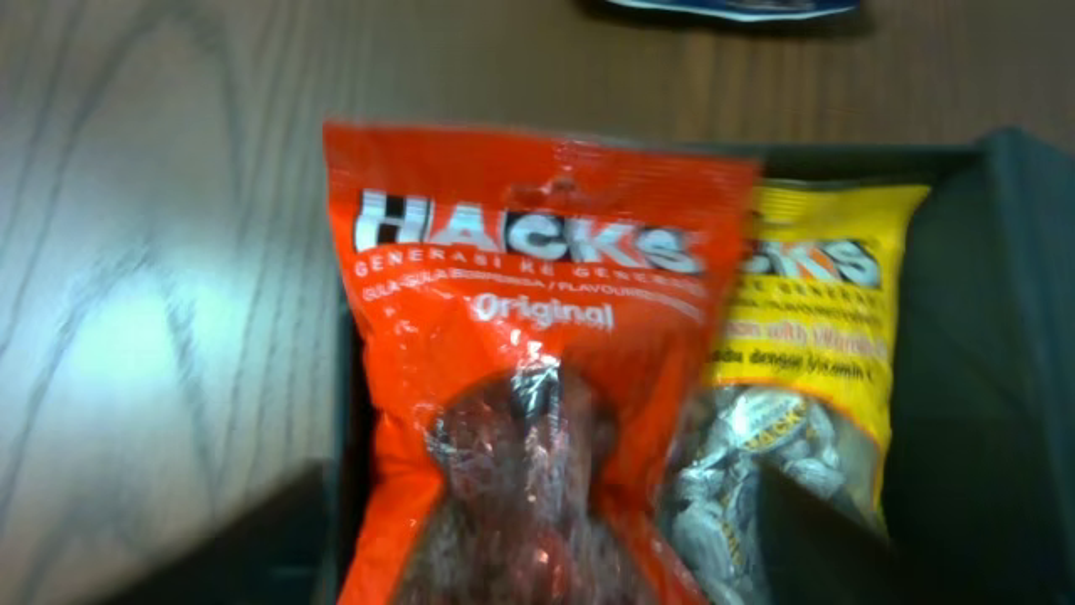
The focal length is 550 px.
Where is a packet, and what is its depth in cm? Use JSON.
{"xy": [790, 410], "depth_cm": 16.0}
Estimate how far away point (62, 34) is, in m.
0.229
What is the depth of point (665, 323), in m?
0.142
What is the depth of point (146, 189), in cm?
22.0
